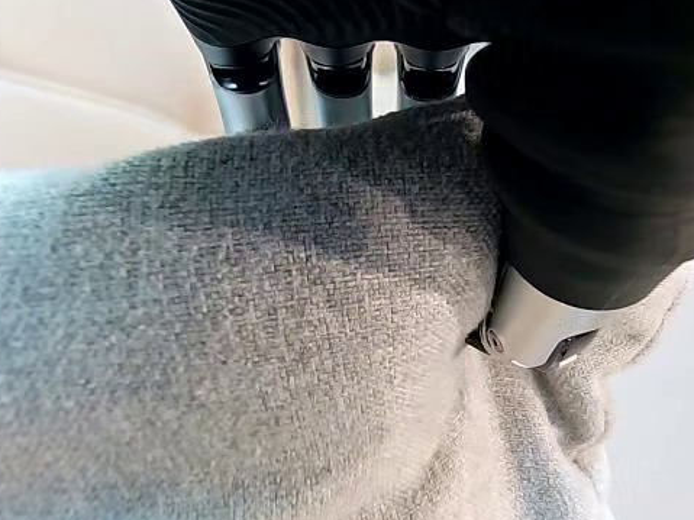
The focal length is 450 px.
Who's closer to the camera, the spot at pixel 225,181 or the spot at pixel 116,97? Answer: spot at pixel 225,181
How far from the spot at pixel 64,287 is the spot at pixel 73,183? (Unit: m) Number only. Answer: 0.019
Let me know the depth of the spot at pixel 73,183. (Unit: m) Number only. Answer: 0.085
From the camera, how far is the spot at pixel 419,510? (Unit: m) Number only. Answer: 0.087
The spot at pixel 64,287 is how far from the camera? (Unit: m) Number only. Answer: 0.081
